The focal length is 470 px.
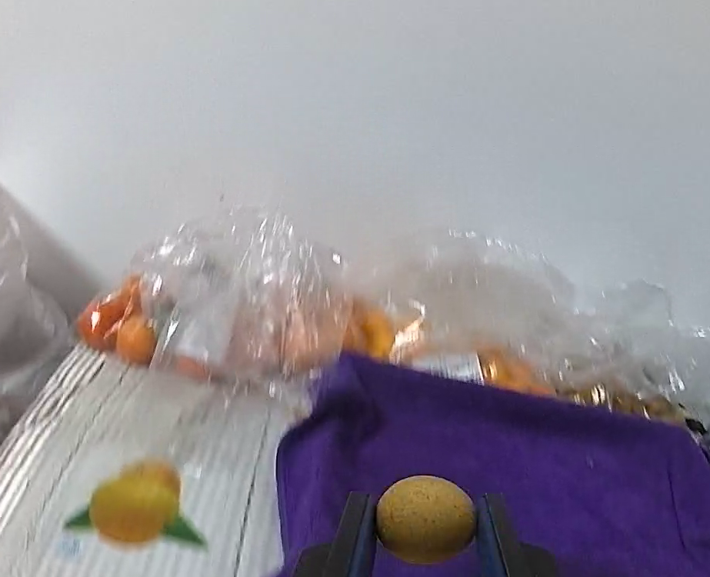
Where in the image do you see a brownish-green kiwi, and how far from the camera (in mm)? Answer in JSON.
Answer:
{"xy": [425, 518], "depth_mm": 101}

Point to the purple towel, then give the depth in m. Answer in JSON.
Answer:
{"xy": [556, 491], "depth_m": 0.297}

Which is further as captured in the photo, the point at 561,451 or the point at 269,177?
the point at 269,177

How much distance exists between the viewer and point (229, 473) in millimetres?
270

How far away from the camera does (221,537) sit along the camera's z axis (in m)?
0.23

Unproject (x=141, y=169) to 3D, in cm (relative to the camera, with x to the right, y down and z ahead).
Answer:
(-21.3, -12.6, 43.0)

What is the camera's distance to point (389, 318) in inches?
14.86

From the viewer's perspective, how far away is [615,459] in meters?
0.34

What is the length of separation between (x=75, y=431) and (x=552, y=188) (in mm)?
439

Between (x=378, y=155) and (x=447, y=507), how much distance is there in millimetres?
356

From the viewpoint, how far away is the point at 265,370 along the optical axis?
329 millimetres

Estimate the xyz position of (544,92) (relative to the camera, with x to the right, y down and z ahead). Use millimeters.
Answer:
(160, -184, 378)

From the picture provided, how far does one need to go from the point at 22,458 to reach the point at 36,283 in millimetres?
319

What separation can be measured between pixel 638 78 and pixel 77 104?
540mm

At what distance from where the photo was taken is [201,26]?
37.4cm

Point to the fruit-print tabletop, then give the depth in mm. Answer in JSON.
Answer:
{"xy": [71, 453], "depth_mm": 254}

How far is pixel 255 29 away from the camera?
14.76 inches

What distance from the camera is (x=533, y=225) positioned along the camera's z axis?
425 millimetres

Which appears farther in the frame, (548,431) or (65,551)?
(548,431)

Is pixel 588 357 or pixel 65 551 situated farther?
pixel 588 357
